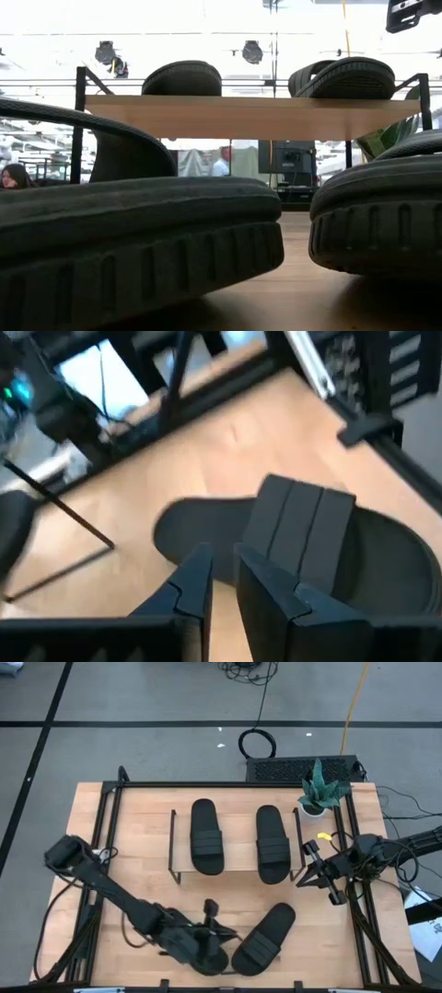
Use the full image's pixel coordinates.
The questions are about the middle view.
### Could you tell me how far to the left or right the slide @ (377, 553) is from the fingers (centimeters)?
Right 11.9 centimeters.

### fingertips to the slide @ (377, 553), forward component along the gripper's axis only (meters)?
About 0.089 meters.

